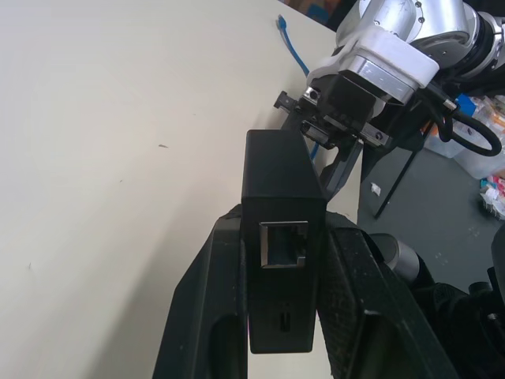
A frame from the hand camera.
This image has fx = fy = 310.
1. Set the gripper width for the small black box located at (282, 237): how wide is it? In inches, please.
0.7 in
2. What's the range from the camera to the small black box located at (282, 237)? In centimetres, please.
7.6 cm
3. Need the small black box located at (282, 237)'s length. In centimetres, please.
7.1 cm
